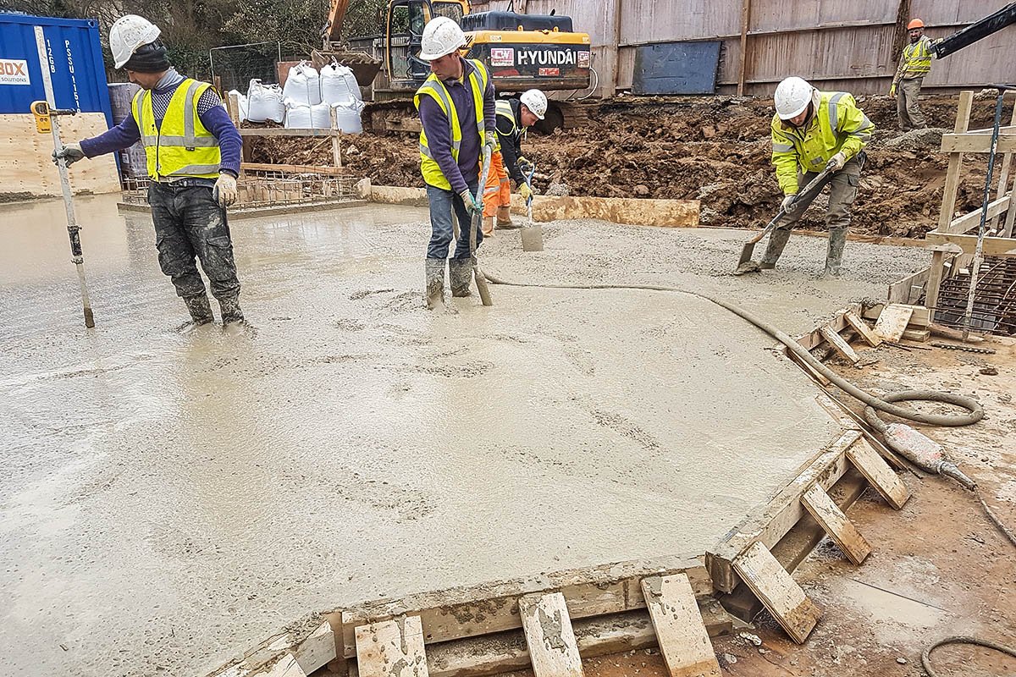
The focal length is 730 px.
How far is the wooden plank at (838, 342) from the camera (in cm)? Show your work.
Edge pixels: (822, 326), (856, 363)
Actual span ≈ 29.4 cm
Span in the image = sqrt((856 - 822)^2 + (363 - 326)^2) = 50 px
Distance = focal length * actual span / span in the image = 730 * 29.4 / 50 = 429.2 cm
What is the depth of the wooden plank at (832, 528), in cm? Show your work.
Edge pixels: (807, 490), (865, 559)
Actual span ≈ 30.6 cm
Span in the image = sqrt((865 - 807)^2 + (559 - 490)^2) = 90 px
Distance = focal length * actual span / span in the image = 730 * 30.6 / 90 = 248.2 cm
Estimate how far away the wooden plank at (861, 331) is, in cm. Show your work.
Edge pixels: (844, 312), (878, 346)
Actual span ≈ 30.1 cm
Span in the image = sqrt((878 - 844)^2 + (346 - 312)^2) = 48 px
Distance = focal length * actual span / span in the image = 730 * 30.1 / 48 = 457.8 cm
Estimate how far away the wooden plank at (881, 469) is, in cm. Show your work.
Edge pixels: (852, 444), (906, 503)
Actual span ≈ 31.3 cm
Span in the image = sqrt((906 - 852)^2 + (503 - 444)^2) = 80 px
Distance = focal length * actual span / span in the image = 730 * 31.3 / 80 = 285.6 cm
